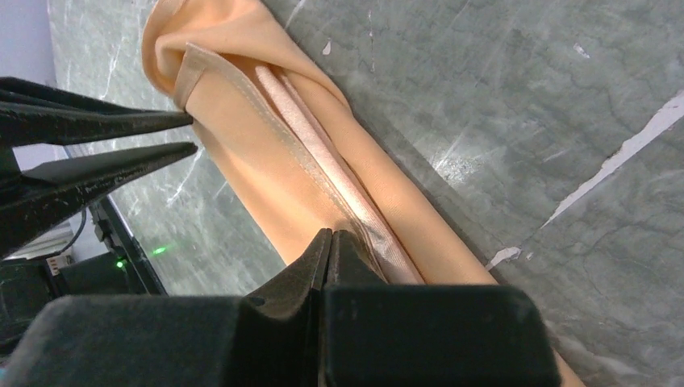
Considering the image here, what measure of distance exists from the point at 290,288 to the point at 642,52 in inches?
3.86

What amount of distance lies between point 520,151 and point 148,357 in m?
0.10

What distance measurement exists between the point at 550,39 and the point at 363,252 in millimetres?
89

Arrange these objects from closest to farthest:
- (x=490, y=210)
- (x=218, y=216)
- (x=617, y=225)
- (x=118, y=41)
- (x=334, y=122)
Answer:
(x=617, y=225), (x=490, y=210), (x=334, y=122), (x=218, y=216), (x=118, y=41)

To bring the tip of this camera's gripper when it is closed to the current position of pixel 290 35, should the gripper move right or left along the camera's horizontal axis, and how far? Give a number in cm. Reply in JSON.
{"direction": "left", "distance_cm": 1.9}

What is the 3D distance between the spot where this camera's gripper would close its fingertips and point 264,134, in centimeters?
5.3

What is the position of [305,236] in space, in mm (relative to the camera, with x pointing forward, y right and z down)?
(159, -20, 20)

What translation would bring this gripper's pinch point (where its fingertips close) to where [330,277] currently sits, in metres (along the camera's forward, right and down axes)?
(-0.058, 0.001, 0.004)

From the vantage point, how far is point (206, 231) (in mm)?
260

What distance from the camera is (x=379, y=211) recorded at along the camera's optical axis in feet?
0.42

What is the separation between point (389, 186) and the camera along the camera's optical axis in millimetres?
125

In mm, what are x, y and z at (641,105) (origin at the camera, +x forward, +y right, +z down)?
(81, 69, -20)

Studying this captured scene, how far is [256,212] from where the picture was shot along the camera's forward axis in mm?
173

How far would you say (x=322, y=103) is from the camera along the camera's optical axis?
0.447 ft

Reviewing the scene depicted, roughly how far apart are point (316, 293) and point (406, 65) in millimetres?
82

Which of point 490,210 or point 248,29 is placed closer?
point 490,210

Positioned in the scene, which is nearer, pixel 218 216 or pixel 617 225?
pixel 617 225

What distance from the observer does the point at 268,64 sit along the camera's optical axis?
0.14 metres

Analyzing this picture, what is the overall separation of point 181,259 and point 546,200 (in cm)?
29.8

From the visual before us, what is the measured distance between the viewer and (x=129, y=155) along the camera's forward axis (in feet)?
0.52

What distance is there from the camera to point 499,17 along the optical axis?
9.7 centimetres

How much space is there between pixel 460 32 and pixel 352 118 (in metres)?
0.05

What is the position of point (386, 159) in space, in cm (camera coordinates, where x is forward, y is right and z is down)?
(12.9, 1.4, -1.2)

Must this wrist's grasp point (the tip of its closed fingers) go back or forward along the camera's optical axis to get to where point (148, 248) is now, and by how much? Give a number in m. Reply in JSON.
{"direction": "forward", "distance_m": 0.220}

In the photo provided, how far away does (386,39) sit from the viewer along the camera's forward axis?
0.398ft

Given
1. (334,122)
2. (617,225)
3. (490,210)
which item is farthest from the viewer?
(334,122)

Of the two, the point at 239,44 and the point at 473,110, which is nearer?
the point at 473,110
